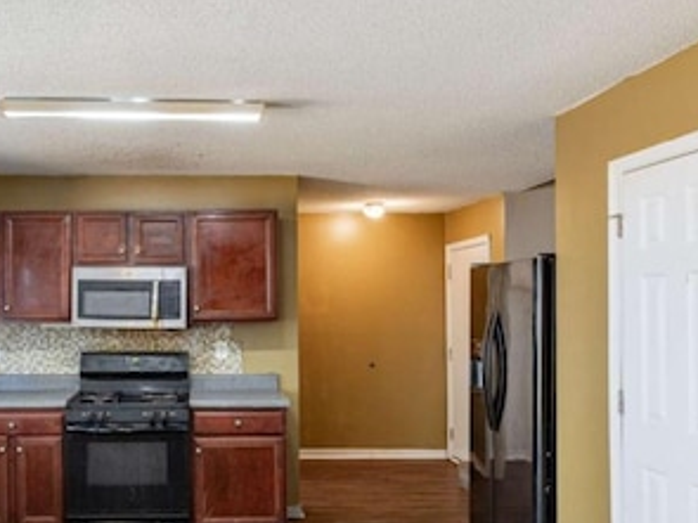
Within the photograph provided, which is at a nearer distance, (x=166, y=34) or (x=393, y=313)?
(x=166, y=34)

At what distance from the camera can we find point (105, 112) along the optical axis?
343 centimetres

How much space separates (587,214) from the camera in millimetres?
3807

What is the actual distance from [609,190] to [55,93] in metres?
2.42

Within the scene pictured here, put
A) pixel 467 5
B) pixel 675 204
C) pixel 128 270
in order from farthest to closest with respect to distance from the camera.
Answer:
pixel 128 270, pixel 675 204, pixel 467 5

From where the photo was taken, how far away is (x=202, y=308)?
510cm

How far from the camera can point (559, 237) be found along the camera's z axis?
406 cm

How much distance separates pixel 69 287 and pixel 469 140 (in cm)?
267

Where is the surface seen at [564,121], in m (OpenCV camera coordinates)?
(1.00, -0.66, 4.05)

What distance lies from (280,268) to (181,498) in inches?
68.3

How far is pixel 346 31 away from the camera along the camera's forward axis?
2742mm

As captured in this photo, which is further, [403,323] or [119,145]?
[403,323]

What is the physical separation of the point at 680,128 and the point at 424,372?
478 centimetres

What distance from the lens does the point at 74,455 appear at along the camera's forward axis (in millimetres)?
4413

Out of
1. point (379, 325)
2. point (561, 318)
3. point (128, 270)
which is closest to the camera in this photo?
point (561, 318)

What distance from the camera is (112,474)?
14.6ft

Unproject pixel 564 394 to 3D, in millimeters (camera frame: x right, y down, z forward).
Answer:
(1006, 652, 3974)

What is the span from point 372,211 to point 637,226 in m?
3.94

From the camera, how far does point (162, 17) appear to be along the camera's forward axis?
2.50 metres

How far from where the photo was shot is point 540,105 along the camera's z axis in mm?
3864

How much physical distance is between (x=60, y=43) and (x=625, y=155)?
2334 millimetres

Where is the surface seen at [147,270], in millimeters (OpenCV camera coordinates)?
(-1337, 61, 4965)

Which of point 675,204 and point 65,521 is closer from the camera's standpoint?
point 675,204
